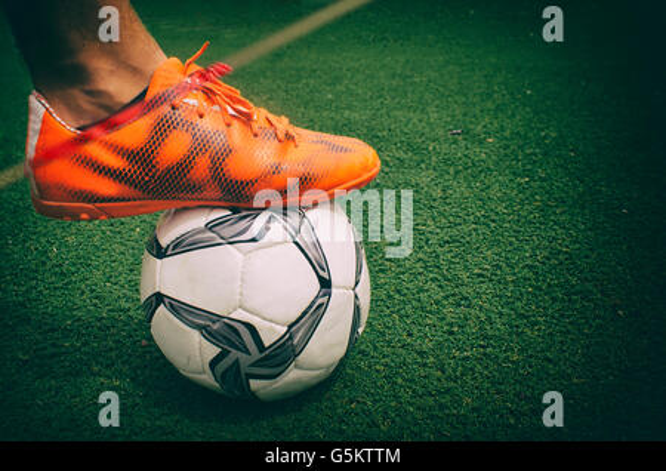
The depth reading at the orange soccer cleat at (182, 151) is 0.575 m.
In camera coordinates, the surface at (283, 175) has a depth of 0.589 m.
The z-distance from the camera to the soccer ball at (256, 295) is 0.559 m.
